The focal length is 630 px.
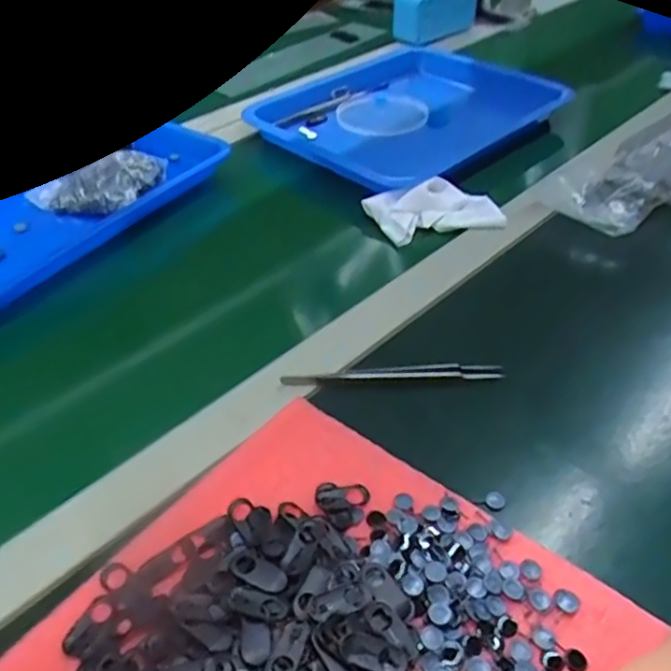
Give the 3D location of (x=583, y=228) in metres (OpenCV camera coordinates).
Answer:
(0.237, -0.102, 0.603)

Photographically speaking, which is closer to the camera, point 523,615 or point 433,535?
point 523,615

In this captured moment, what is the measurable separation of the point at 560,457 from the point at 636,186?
13.46 inches

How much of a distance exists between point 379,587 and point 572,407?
197mm

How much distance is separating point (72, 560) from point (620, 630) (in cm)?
29.2

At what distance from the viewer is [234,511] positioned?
0.355 meters

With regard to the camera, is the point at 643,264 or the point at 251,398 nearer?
the point at 251,398

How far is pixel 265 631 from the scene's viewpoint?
303 mm

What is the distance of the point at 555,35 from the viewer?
1263 millimetres

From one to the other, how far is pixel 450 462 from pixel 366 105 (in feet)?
1.859

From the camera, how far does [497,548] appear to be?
1.127ft

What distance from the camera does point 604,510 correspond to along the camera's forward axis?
374 mm

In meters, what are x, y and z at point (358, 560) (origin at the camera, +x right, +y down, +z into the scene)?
(0.012, 0.120, 0.335)

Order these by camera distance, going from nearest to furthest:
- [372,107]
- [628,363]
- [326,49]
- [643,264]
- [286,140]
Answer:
[628,363]
[643,264]
[286,140]
[372,107]
[326,49]

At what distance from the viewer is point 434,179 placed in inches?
24.47

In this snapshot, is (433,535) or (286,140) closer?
(433,535)

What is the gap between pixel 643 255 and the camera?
0.575 metres

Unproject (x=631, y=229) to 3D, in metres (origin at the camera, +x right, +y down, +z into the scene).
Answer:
(0.268, -0.096, 0.571)

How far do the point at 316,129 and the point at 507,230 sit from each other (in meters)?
0.302

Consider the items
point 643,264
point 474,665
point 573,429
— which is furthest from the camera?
point 643,264

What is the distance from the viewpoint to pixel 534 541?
35.0 cm

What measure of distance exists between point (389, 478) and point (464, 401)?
8.5 cm

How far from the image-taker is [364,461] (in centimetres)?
38.9
